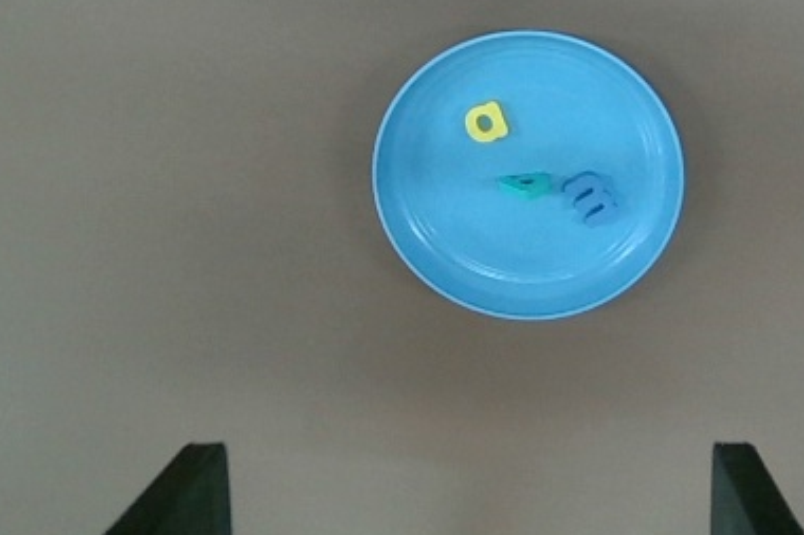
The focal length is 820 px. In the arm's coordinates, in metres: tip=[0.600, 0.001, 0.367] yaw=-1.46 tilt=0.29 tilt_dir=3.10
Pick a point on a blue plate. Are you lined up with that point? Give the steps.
Blue plate: at (455, 237)
Going straight down, the gripper lands at: (532, 37)
Error right in the image ≈ -0.055 m
Error up in the image ≈ -0.138 m
Image right, in the arm's axes = (cos(yaw), sin(yaw)) = (cos(-1.46), sin(-1.46)) = (0.111, -0.994)
Image up, in the arm's axes = (-sin(yaw), cos(yaw)) = (0.994, 0.111)
Move = error right × image right + error up × image up = -0.055 × (0.111, -0.994) + (-0.138) × (0.994, 0.111) = (-0.143, 0.039) m
Target = tip + move = (0.600, 0.001) + (-0.143, 0.039) = (0.457, 0.040) m
Distance to move = √((-0.143)² + 0.039²) = 0.148 m
Lined up (within 0.02 m)? 0.148 ≥ 0.02, so no
